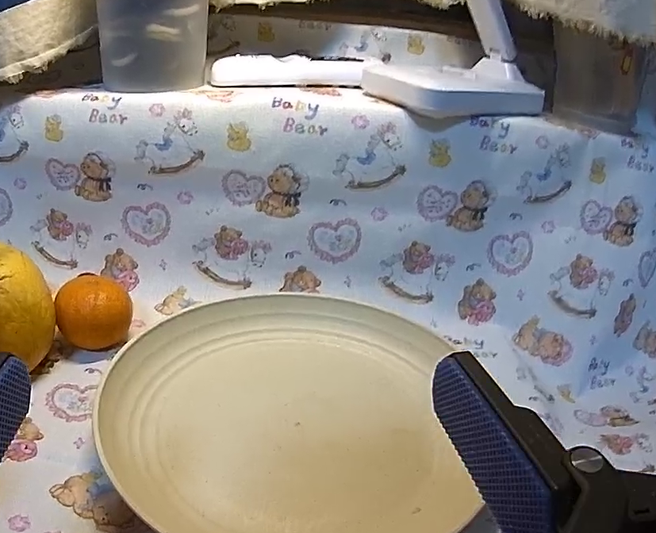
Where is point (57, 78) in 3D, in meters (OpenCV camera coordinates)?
(-0.215, -0.151, 0.326)

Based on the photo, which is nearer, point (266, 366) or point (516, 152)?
point (266, 366)

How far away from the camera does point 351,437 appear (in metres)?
0.23

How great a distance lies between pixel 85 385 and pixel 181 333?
0.210 feet

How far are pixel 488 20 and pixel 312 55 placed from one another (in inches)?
6.02

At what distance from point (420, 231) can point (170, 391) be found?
0.637 feet

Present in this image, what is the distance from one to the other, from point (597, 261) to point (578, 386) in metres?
0.09

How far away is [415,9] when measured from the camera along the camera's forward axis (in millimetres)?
397

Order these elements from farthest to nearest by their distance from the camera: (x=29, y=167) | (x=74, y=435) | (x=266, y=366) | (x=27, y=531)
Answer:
(x=29, y=167) → (x=266, y=366) → (x=74, y=435) → (x=27, y=531)

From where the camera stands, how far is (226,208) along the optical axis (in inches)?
12.64

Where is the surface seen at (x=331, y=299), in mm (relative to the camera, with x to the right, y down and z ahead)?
(2, 21, 309)

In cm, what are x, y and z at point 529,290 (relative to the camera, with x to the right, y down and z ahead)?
(15.2, 2.1, 34.3)

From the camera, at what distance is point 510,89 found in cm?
30.9

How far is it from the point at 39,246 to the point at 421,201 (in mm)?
285

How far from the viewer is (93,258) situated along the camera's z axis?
33.0cm

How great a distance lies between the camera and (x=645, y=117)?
13.45 inches

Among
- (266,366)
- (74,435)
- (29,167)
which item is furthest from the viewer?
(29,167)

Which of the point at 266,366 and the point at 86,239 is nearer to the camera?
the point at 266,366

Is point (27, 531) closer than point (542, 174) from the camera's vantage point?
Yes

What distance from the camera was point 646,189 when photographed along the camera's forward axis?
320 mm

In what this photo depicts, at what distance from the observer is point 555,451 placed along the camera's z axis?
2.98 inches

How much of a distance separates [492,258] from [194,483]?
0.25 m

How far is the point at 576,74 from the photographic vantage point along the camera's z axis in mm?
326
